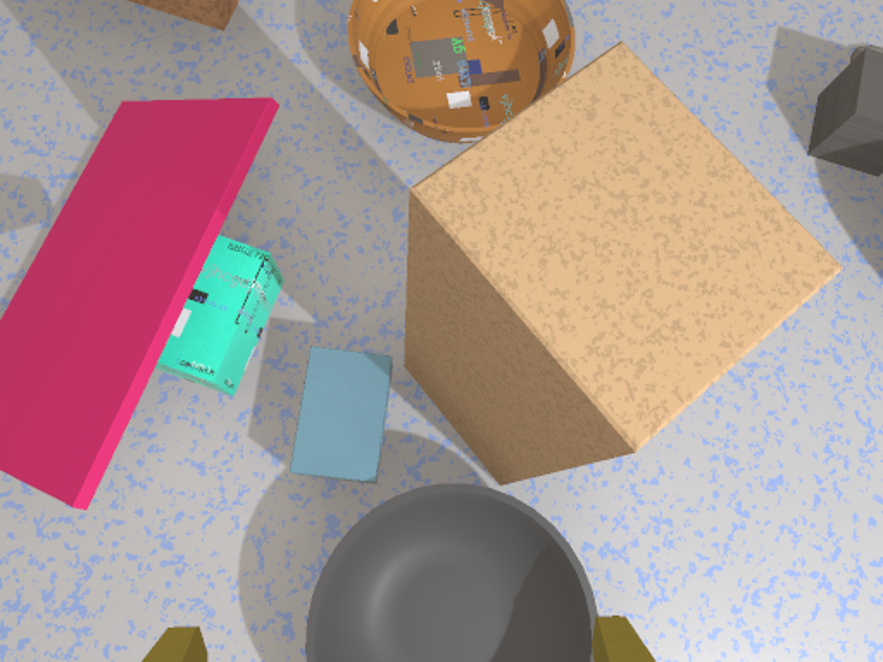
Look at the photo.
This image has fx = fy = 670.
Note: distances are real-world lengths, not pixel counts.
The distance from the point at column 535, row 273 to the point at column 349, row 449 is 14.8 cm.
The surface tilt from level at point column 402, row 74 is 0 deg.
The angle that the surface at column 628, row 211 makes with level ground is 0 deg.
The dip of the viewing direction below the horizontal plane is 75 deg.
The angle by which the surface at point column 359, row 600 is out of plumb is 49 deg.
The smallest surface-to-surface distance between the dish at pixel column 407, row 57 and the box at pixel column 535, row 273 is 6.1 cm.
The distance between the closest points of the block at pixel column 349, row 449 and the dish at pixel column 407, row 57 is 9.8 cm.
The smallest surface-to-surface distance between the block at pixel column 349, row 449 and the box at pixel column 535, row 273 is 0.5 cm.
